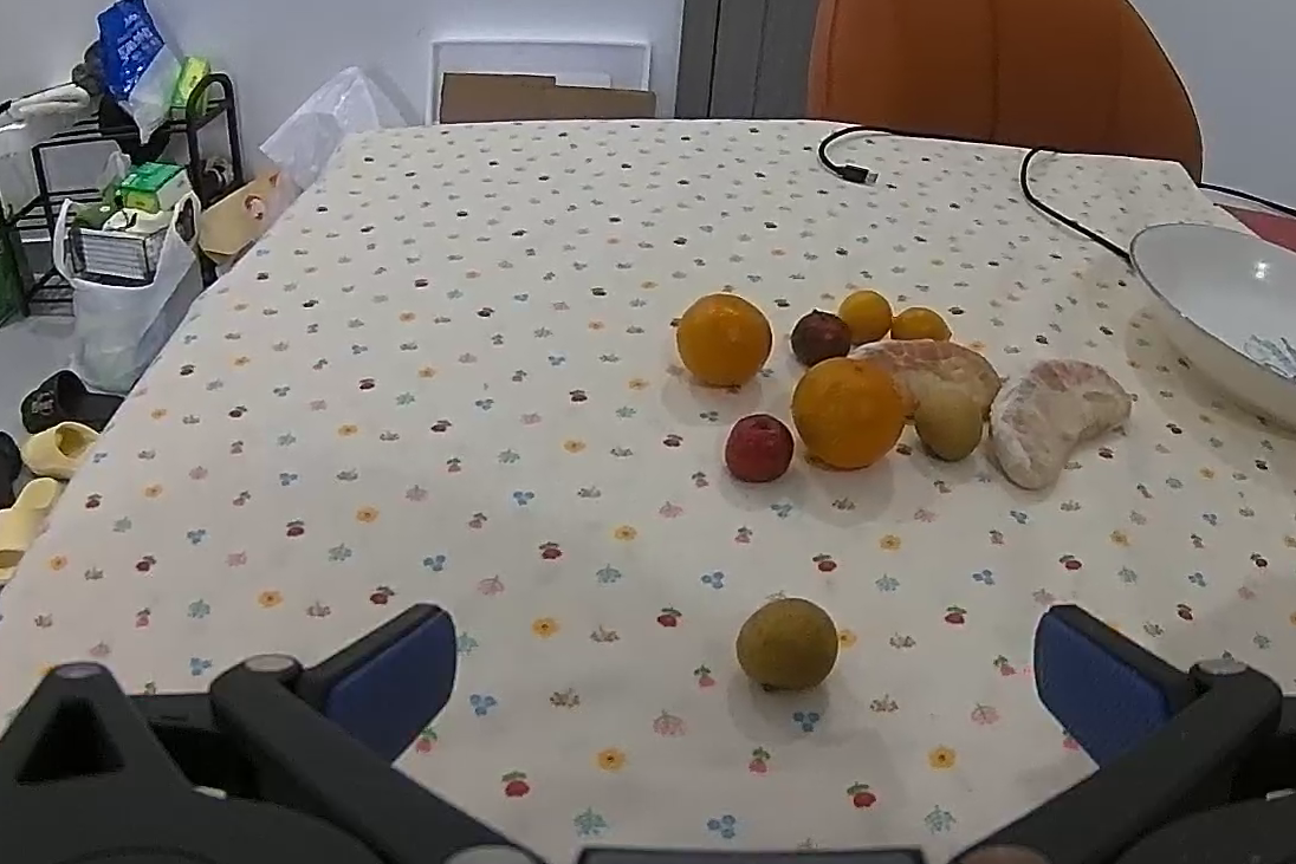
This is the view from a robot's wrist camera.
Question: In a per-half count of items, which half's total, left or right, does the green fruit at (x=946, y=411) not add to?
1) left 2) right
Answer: 1) left

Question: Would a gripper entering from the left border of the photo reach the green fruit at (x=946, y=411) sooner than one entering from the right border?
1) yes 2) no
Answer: 2) no

